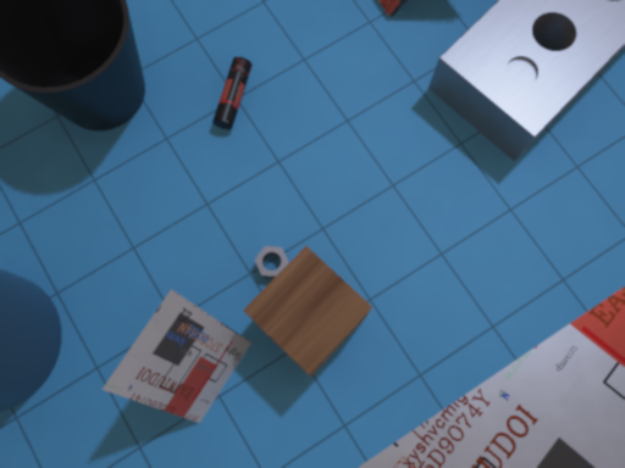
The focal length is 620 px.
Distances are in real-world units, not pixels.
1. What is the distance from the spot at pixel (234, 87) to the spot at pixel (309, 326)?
17.9 centimetres.
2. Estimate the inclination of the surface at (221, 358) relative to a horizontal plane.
67 degrees.
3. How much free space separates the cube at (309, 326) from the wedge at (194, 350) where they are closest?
1.0 centimetres.
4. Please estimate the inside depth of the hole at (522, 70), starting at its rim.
0.3 centimetres.
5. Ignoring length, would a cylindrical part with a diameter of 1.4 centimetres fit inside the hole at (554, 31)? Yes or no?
Yes.
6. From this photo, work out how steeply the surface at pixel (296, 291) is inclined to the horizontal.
0 degrees.
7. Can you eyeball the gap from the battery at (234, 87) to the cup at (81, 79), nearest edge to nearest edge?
5.2 centimetres.
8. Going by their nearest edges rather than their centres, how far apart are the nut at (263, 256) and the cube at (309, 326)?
0.6 centimetres.
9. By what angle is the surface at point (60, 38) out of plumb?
9 degrees.
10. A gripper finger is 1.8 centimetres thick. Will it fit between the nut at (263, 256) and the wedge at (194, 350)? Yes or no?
Yes.
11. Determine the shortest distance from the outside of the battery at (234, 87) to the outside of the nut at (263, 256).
8.8 centimetres.
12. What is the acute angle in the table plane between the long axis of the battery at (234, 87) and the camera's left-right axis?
75 degrees.
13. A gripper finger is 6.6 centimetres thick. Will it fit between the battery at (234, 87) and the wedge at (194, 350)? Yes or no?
Yes.
